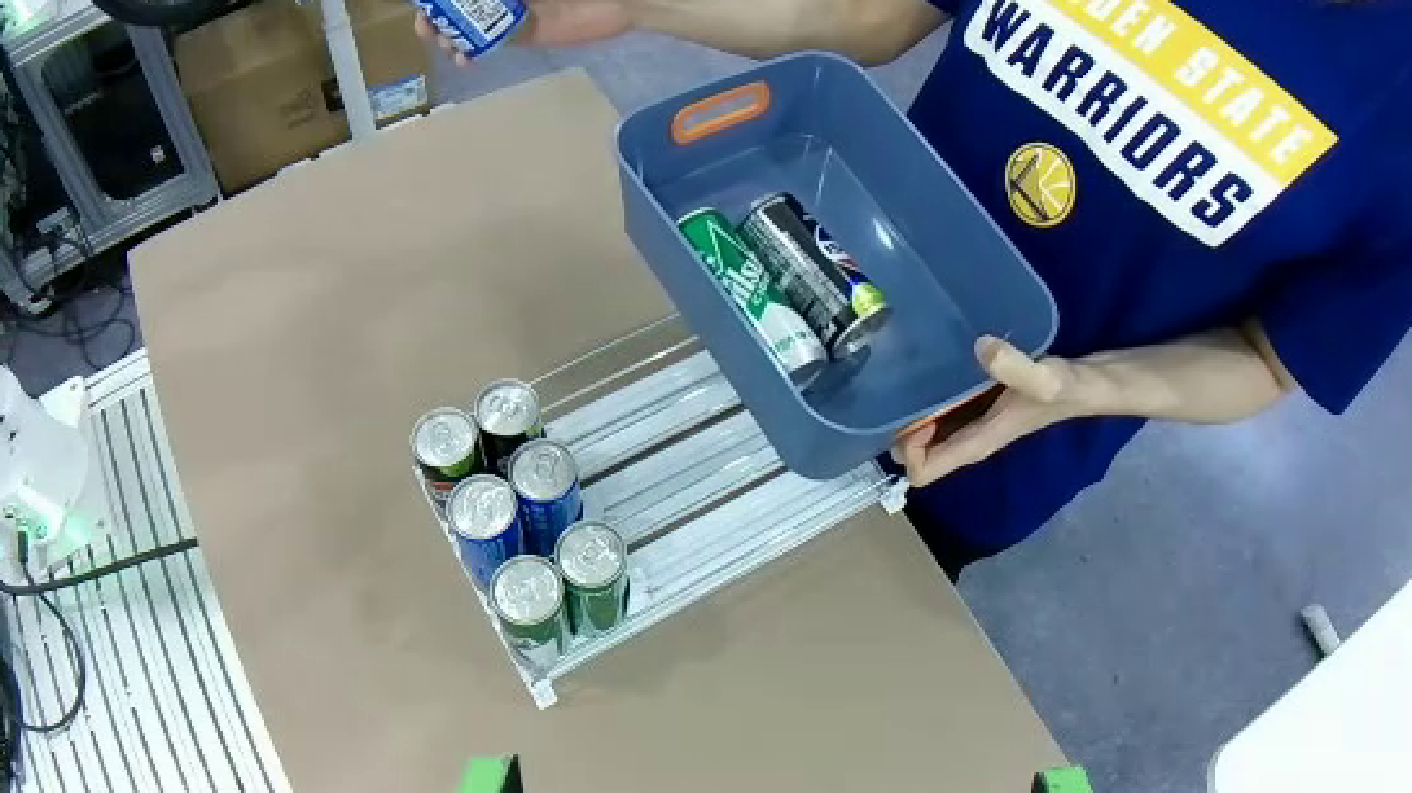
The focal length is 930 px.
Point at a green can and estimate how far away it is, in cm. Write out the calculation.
Position in the image: (592, 555)
Endpoints: (566, 584), (627, 570)
Span in the image = sqrt((627 - 566)^2 + (584 - 570)^2) = 63 px
Real span: about 4.4 cm
Depth = focal length * real span / span in the image = 930 * 4.4 / 63 = 65.0 cm
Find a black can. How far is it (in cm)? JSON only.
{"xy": [827, 288], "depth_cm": 58.8}
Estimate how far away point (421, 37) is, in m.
1.852
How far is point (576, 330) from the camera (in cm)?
89.4
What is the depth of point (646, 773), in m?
0.737
